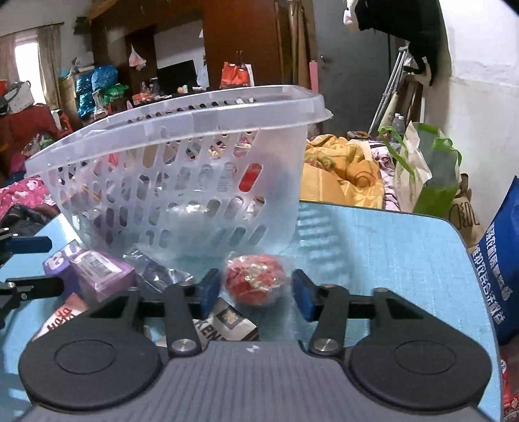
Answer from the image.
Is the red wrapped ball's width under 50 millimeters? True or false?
True
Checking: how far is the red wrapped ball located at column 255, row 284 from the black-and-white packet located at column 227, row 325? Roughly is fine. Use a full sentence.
Between the red wrapped ball and the black-and-white packet, the distance is 39 millimeters.
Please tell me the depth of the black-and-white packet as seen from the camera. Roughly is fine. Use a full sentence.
Along the camera's viewing axis, the black-and-white packet is 139 millimeters out.
